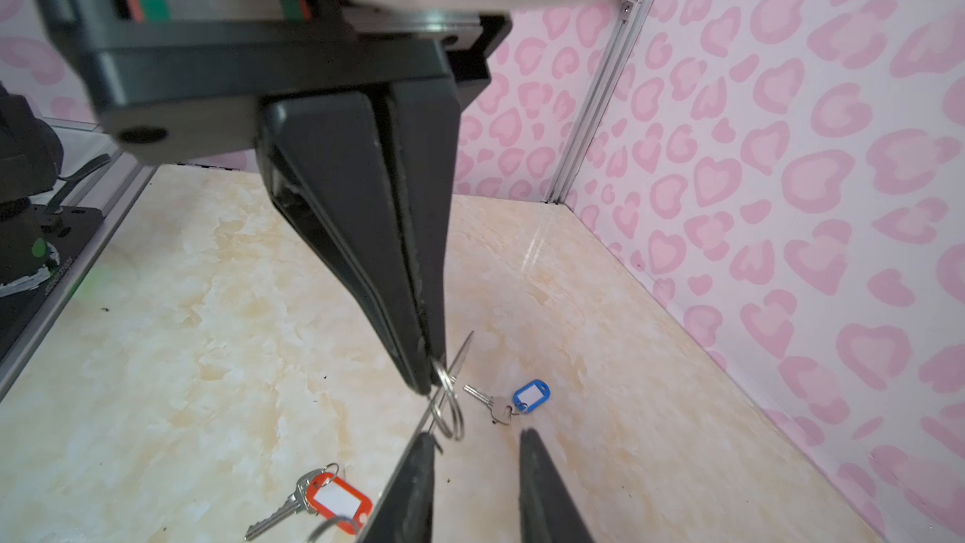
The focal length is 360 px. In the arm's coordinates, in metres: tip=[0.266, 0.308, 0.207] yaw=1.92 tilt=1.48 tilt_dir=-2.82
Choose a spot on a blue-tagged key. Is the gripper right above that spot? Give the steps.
Blue-tagged key: pixel (534, 394)
Going straight down, the gripper lands: below the image
Error right in the image ≈ 0.120 m
Error up in the image ≈ 0.182 m
Image right, in the arm's axes = (cos(yaw), sin(yaw)) = (cos(1.92), sin(1.92)) = (-0.342, 0.940)
Image up, in the arm's axes = (-sin(yaw), cos(yaw)) = (-0.940, -0.342)
Move = error right × image right + error up × image up = 0.120 × (-0.342, 0.940) + 0.182 × (-0.940, -0.342) = (-0.212, 0.051) m
New position = tip + move = (0.266, 0.308) + (-0.212, 0.051) = (0.054, 0.359) m
Distance to move = √((-0.212)² + 0.051²) = 0.218 m
Lined up (within 0.02 m)? 0.218 ≥ 0.02, so no
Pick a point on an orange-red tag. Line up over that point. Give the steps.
Orange-red tag: pixel (330, 494)
Going straight down, the gripper lands: below the image
Error right in the image ≈ -0.047 m
Error up in the image ≈ 0.076 m
Image right, in the arm's axes = (cos(yaw), sin(yaw)) = (cos(1.92), sin(1.92)) = (-0.342, 0.940)
Image up, in the arm's axes = (-sin(yaw), cos(yaw)) = (-0.940, -0.342)
Move = error right × image right + error up × image up = -0.047 × (-0.342, 0.940) + 0.076 × (-0.940, -0.342) = (-0.055, -0.070) m
New position = tip + move = (0.266, 0.308) + (-0.055, -0.070) = (0.211, 0.238) m
Distance to move = √((-0.055)² + (-0.070)²) = 0.089 m
Lined up to begin with (within 0.02 m)? 0.089 ≥ 0.02, so no
